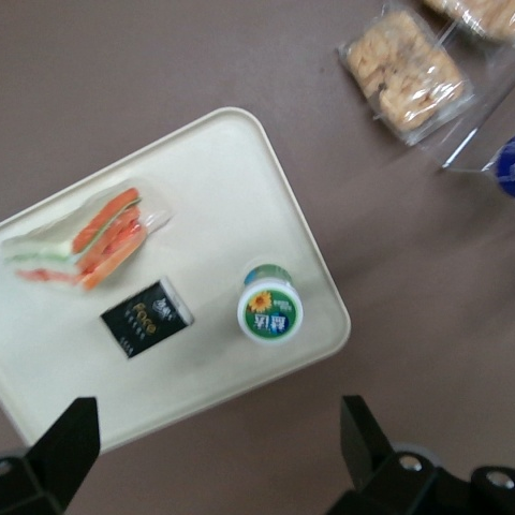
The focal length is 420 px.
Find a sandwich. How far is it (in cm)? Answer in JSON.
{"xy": [74, 251], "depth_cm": 32.0}
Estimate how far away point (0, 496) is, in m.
0.09
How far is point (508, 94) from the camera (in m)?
0.38
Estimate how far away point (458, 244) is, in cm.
41.2
